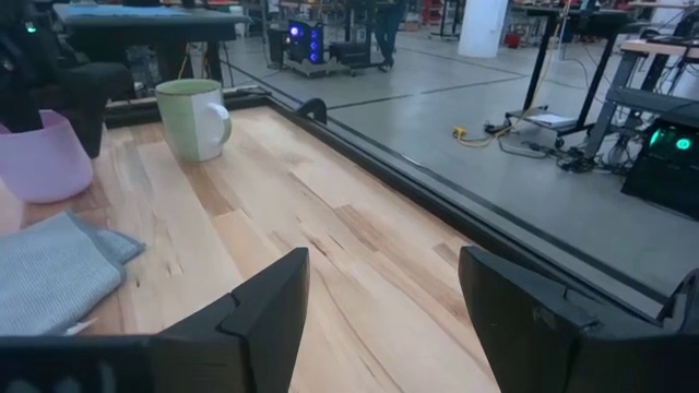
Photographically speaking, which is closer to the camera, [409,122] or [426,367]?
[426,367]

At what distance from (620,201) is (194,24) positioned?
2.49m

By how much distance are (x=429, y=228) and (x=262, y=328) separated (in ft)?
1.15

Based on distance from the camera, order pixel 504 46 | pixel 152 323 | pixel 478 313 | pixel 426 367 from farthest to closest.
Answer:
pixel 504 46, pixel 152 323, pixel 426 367, pixel 478 313

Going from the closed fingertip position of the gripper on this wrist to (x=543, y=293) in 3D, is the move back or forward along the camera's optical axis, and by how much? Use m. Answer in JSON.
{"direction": "back", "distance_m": 0.037}

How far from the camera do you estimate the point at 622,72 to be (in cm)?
236.7

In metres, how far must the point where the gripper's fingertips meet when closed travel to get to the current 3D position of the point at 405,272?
0.24

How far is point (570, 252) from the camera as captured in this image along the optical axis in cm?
173.5

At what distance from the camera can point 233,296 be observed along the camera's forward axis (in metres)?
0.07

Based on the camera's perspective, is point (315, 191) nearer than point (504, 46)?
Yes

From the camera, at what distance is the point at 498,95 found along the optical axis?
4181 mm

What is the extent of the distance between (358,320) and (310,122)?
1.458 feet

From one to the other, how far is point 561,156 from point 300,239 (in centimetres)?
288.9

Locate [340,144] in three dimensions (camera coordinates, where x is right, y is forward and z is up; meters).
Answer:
(-0.017, 0.578, 0.087)

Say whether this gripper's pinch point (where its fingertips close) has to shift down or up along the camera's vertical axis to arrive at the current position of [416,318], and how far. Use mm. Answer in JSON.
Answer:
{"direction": "down", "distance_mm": 81}

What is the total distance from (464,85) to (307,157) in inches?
177.35

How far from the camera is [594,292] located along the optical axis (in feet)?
1.00

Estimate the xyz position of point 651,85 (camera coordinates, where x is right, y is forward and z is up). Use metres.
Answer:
(2.189, 2.553, 0.818)

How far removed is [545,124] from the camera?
2948 mm

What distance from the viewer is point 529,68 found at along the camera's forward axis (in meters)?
5.25

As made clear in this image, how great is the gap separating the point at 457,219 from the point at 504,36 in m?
7.04

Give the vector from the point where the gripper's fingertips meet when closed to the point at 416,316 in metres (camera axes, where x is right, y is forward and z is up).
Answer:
(0.045, 0.186, -0.080)

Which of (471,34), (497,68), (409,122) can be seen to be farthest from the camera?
(471,34)

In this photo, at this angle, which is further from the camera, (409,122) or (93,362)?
(409,122)

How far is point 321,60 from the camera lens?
474.9 centimetres

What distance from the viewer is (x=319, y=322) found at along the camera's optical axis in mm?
287

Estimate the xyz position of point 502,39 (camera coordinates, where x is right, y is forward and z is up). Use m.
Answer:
(2.716, 6.279, 2.822)
